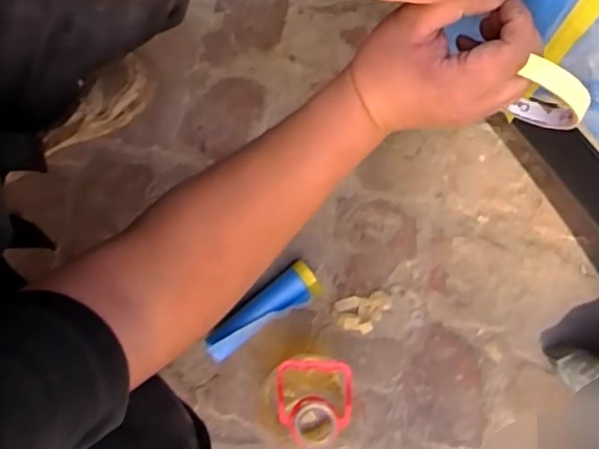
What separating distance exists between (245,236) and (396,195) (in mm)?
450

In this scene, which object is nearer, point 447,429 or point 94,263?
point 94,263

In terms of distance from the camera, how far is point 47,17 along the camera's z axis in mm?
463

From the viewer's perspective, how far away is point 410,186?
0.82 m

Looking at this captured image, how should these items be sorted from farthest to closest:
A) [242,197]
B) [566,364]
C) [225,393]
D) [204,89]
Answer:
[204,89]
[225,393]
[566,364]
[242,197]

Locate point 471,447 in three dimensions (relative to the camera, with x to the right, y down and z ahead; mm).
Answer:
(211, 275, 746)

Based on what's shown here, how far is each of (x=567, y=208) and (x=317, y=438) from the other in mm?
516

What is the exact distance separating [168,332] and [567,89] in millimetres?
296

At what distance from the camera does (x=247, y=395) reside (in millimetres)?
782

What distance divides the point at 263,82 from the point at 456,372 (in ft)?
1.53

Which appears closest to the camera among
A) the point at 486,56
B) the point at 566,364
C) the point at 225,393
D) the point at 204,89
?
the point at 486,56

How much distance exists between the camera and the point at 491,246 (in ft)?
2.62

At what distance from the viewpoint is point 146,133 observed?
839 millimetres

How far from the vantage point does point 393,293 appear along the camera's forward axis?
31.09 inches

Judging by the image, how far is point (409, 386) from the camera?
2.485 ft

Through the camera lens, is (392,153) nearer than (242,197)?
No

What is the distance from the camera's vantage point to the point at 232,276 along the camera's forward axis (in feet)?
1.31

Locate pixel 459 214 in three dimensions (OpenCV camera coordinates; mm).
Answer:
(213, -14, 808)

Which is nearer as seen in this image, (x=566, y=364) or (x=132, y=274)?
(x=132, y=274)

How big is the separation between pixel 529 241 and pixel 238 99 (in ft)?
1.44

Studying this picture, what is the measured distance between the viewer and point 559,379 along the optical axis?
0.75 m

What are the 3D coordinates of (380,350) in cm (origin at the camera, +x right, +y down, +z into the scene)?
(10.3, 16.0, 77.0)

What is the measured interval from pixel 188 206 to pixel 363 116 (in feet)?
0.46
